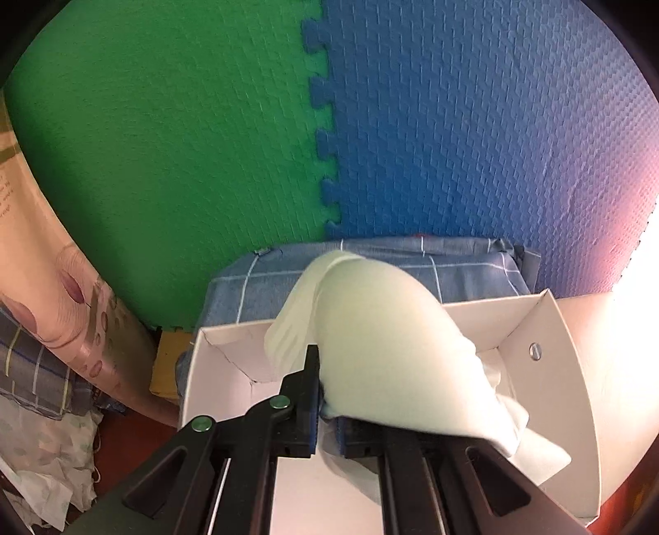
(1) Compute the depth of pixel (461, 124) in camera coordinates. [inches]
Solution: approximately 9.8 in
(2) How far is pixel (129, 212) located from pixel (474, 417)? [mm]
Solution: approximately 516 mm
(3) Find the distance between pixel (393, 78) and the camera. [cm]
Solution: approximately 21.5 cm
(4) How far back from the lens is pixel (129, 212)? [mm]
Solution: approximately 340 mm
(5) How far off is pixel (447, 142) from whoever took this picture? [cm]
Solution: approximately 27.4 cm
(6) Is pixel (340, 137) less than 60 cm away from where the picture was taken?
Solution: yes
